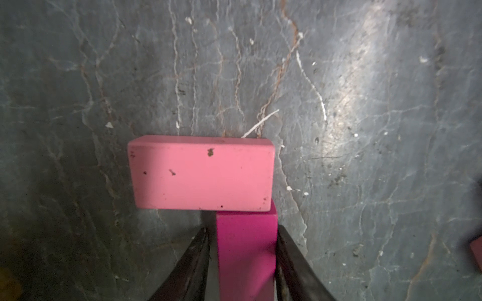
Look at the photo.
the pale pink block seen at (189, 172) distance from viewpoint: 7.1 cm
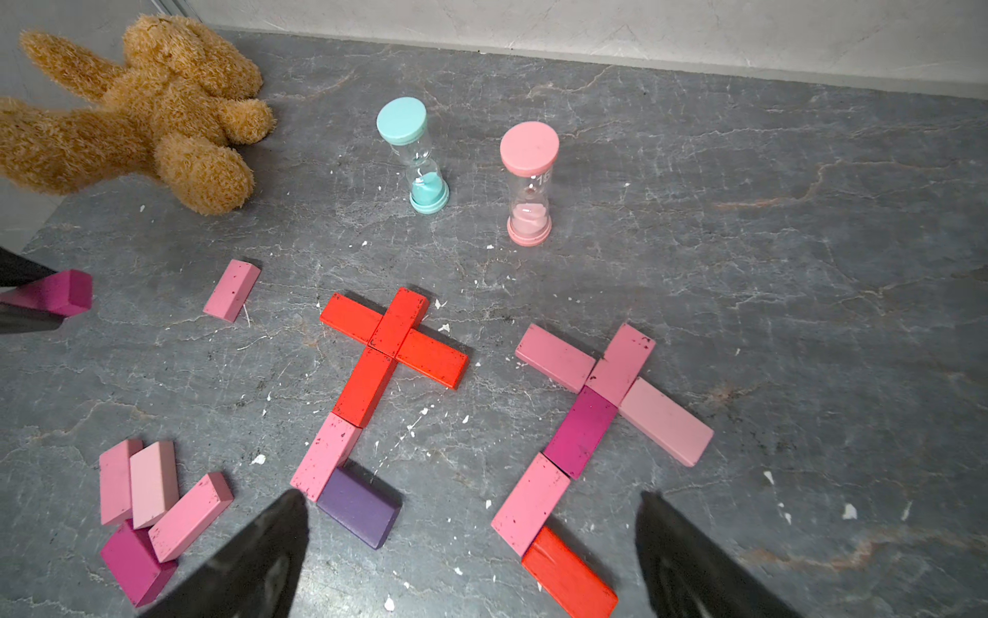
the pink hourglass timer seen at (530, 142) distance from viewpoint: 26.0 cm
